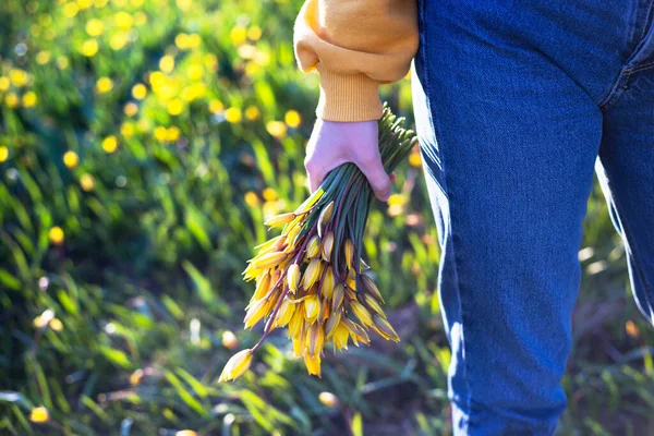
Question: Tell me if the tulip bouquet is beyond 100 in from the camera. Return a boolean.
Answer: False

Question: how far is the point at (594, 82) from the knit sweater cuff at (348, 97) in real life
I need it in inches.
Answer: 10.7 in.

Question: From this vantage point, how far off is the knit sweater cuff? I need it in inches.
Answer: 46.0 in.

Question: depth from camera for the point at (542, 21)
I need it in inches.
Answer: 41.8 in.

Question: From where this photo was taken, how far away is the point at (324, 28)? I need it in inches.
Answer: 45.6 in.

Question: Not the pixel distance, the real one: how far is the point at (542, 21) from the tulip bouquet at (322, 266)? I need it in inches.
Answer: 14.5 in.

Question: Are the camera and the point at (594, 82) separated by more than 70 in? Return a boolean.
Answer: False

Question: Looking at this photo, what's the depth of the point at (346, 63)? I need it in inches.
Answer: 45.5 in.

